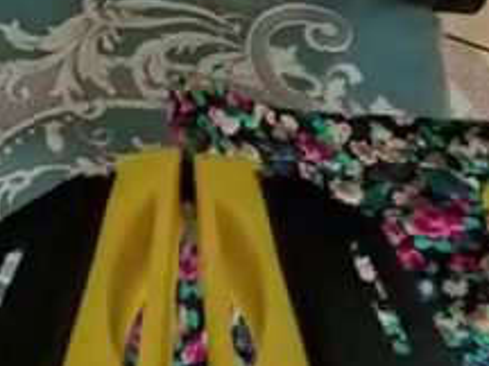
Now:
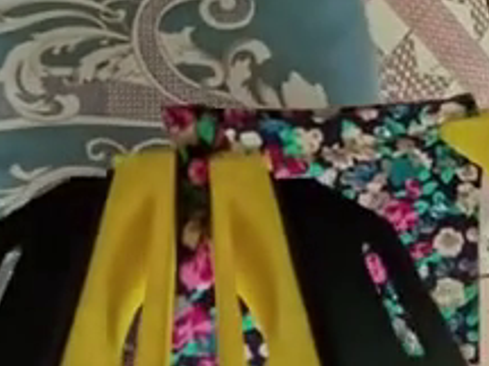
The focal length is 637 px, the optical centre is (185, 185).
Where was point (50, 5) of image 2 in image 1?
[178, 12]
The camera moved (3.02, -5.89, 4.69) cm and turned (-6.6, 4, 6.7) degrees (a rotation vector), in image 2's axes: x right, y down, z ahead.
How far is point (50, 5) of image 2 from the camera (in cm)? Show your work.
Same point in image 1: (178, 12)
Lens distortion: too large to triangulate
Estimated depth ≈ 37.5 cm
